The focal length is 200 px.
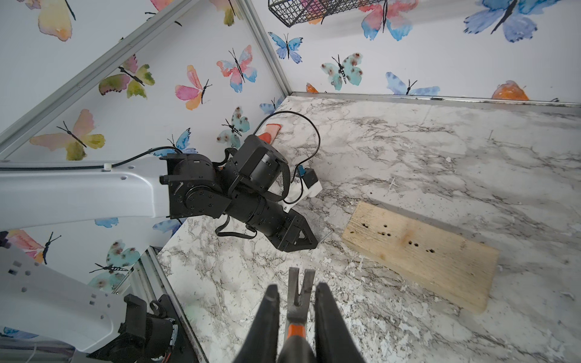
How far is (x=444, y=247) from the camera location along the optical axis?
11.76 inches

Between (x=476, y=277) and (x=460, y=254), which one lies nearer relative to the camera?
(x=476, y=277)

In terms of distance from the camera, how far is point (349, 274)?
369 mm

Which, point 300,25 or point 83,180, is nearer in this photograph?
point 83,180

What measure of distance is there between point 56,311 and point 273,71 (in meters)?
0.81

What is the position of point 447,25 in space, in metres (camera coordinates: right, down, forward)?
(0.321, -0.298, 0.418)

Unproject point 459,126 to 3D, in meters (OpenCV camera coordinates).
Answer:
(0.358, -0.108, 0.435)

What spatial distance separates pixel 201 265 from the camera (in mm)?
534

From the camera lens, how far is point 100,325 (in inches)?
11.73

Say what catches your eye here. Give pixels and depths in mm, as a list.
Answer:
- wood block (418, 249): 311 mm

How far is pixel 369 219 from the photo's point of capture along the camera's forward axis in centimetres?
36.7

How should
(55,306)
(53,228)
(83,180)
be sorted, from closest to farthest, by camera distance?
(83,180)
(55,306)
(53,228)

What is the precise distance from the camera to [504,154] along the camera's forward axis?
0.37 m

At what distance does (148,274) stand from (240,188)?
0.52 meters

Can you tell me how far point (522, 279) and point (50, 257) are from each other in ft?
3.13

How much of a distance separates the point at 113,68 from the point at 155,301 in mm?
513

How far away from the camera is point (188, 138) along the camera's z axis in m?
0.67

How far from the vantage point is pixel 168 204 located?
0.772 ft
